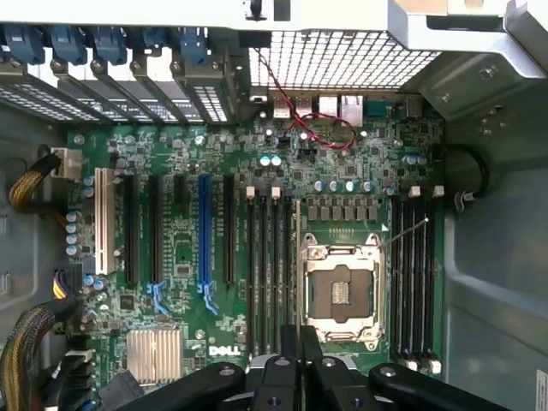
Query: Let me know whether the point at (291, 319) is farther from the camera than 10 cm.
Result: Yes
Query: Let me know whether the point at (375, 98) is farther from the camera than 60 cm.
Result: No
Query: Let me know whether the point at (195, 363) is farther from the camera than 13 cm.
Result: Yes
